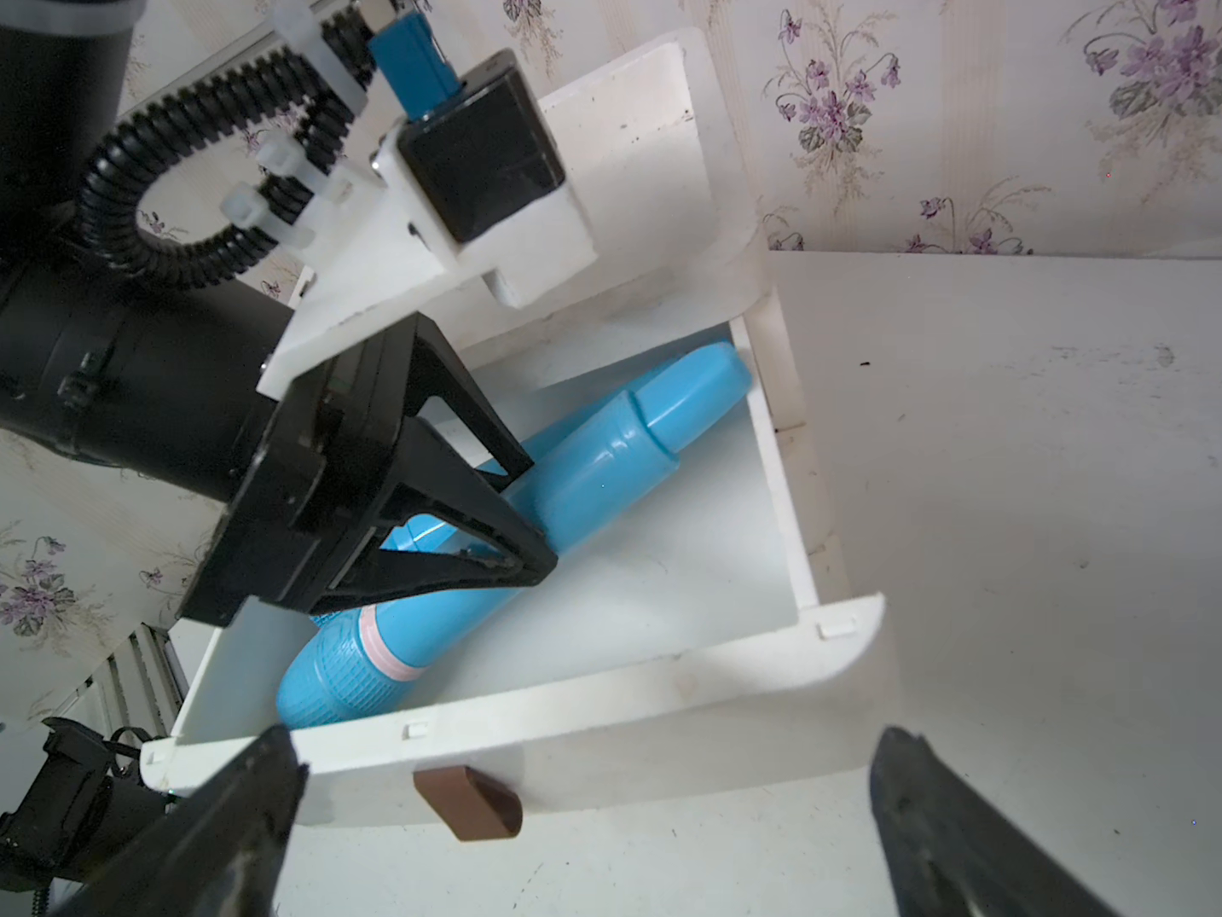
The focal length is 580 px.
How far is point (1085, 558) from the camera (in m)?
0.323
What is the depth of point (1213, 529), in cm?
30.6
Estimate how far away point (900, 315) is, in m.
0.498
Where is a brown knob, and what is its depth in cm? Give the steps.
Location: (466, 803)
Opposite edges: (429, 807), (519, 798)
Apparent size = sqrt((519 - 429)^2 + (807 - 798)^2) = 90 px
Real size: about 2.9 cm
Distance from the camera = focal length * real size / apparent size = 580 * 2.9 / 90 = 18.7 cm
